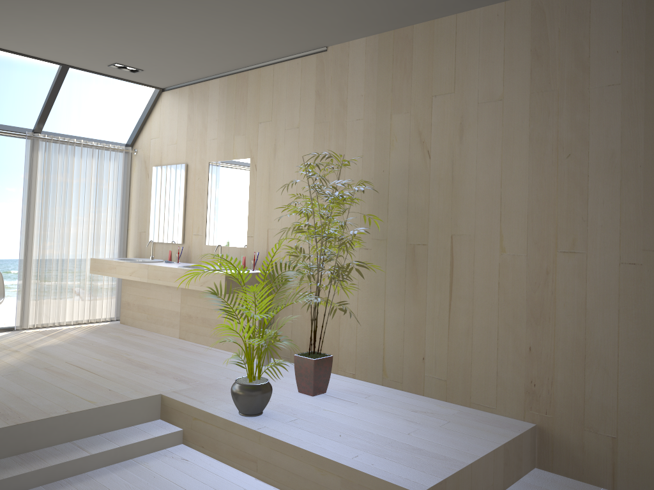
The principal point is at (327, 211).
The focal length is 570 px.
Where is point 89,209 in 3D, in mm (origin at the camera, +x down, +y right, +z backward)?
(-17, -2703, -6440)

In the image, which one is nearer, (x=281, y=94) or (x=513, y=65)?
(x=513, y=65)

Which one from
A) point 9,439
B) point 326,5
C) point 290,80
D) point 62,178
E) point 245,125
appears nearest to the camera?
point 9,439

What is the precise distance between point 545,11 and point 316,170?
7.08 feet

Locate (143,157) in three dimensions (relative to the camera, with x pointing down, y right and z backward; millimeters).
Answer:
(-645, -2197, -6764)

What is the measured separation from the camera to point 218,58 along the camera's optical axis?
17.4 ft

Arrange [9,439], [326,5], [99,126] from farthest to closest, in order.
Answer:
1. [99,126]
2. [326,5]
3. [9,439]

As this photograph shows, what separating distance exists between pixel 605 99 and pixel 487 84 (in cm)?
78

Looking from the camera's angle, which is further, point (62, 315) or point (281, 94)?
point (62, 315)

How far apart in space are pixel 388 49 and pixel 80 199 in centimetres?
398

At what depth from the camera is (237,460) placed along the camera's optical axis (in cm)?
332

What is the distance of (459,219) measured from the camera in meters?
3.95

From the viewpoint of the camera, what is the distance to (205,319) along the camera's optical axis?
5572 mm

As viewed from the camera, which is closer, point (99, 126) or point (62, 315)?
point (62, 315)

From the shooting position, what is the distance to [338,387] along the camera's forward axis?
4209 mm

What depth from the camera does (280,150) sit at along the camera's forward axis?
17.0 feet

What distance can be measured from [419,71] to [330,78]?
0.89 meters

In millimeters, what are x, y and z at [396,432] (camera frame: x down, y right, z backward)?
(1289, 407, -3292)

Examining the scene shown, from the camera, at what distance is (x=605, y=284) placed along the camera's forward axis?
10.9 feet

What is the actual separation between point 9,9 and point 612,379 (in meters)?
4.87

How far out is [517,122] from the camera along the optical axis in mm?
3720

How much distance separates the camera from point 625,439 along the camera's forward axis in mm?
3195

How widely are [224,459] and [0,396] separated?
1572mm
